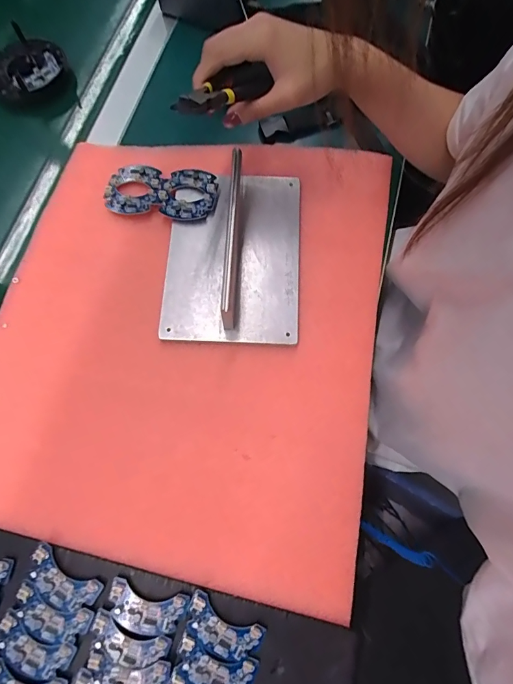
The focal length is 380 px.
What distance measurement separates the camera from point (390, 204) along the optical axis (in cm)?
44.9

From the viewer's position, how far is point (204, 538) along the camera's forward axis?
33.6 centimetres

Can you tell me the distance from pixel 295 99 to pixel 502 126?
0.175 meters

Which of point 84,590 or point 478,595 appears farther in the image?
point 84,590

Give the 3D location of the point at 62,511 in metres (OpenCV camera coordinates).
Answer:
(-0.174, 0.152, 0.340)

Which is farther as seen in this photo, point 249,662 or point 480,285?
point 249,662

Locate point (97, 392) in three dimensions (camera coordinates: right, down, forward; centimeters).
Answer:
(-15.8, 5.0, 37.4)

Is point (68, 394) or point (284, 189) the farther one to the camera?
point (284, 189)

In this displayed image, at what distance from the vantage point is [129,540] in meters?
0.334

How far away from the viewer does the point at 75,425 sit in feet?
1.192

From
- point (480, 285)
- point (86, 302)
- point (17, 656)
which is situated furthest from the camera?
point (86, 302)

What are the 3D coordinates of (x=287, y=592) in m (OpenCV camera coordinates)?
(0.027, 0.216, 0.326)

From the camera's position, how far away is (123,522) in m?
0.338

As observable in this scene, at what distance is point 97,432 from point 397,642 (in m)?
0.750

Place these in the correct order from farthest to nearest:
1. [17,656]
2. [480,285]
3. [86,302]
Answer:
1. [86,302]
2. [17,656]
3. [480,285]

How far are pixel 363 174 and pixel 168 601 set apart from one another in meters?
0.487

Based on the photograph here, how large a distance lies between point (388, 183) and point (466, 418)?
0.307m

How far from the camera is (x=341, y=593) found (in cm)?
32.9

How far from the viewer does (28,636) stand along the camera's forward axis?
305mm

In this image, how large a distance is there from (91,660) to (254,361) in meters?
0.281

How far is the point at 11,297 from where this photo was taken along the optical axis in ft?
1.322

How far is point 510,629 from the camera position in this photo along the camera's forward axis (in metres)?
0.243

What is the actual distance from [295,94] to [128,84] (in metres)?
0.342
